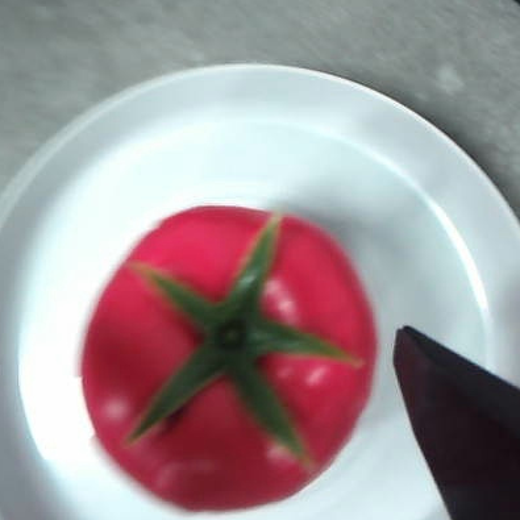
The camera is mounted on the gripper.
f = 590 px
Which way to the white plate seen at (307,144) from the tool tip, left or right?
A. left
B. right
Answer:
B
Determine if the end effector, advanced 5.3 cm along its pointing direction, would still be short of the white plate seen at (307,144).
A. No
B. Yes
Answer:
B
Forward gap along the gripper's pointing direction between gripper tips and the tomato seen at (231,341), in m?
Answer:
0.012 m.
